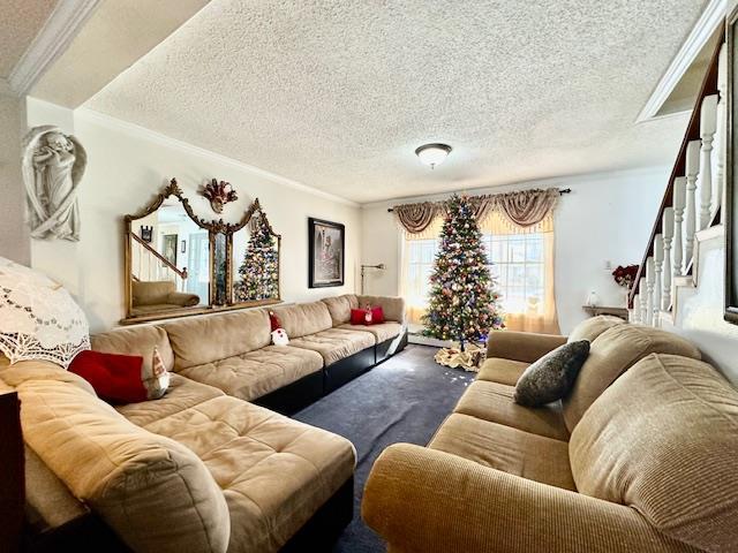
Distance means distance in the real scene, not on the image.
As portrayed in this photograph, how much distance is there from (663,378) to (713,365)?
1.50ft

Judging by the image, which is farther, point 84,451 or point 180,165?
point 180,165

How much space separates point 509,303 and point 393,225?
2253 mm

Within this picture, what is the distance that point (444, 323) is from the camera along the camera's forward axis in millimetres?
4227

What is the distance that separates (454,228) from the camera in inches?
168

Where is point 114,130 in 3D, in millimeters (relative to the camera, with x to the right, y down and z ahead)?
(-2071, -1188, 2500)

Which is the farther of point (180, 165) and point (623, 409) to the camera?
point (180, 165)

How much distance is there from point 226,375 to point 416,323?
3422 millimetres

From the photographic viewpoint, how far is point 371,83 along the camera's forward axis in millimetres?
1965

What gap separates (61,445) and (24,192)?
212 cm

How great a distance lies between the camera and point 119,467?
624 mm

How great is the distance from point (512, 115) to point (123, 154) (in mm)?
3173

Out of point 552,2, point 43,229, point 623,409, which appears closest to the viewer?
point 623,409

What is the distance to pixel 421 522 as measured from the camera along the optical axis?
32.0 inches

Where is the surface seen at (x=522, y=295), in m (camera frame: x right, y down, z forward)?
(2.20, 0.27, 4.38)

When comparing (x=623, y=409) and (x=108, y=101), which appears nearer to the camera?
(x=623, y=409)

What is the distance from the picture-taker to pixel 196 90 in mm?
2045

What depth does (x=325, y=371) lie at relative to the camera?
3.01 m

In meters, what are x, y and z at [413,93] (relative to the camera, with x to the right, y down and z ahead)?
(0.30, -1.24, 2.08)

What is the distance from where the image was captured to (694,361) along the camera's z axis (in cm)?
120

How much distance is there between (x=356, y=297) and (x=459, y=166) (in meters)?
2.49

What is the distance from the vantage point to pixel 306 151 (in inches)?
122

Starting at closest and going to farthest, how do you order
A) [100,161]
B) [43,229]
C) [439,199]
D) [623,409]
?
[623,409] → [43,229] → [100,161] → [439,199]
